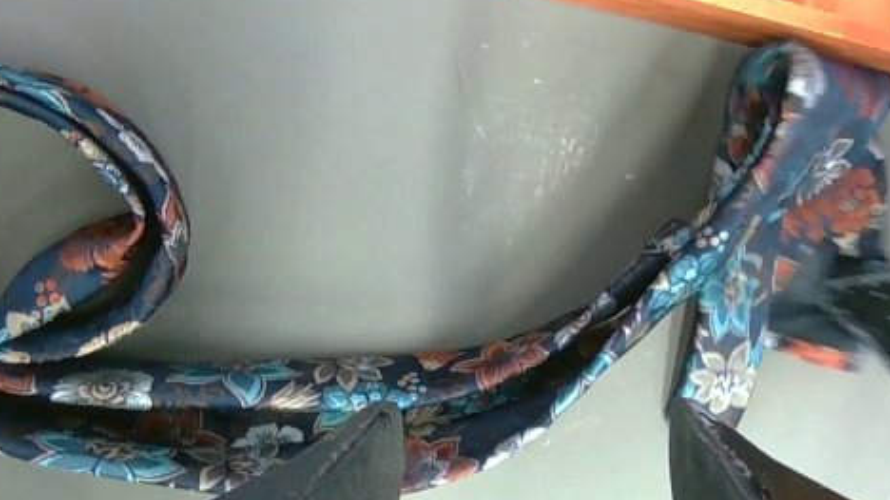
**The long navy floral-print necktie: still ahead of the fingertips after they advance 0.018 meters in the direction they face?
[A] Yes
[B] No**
A

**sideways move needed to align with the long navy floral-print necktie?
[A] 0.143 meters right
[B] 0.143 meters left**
B

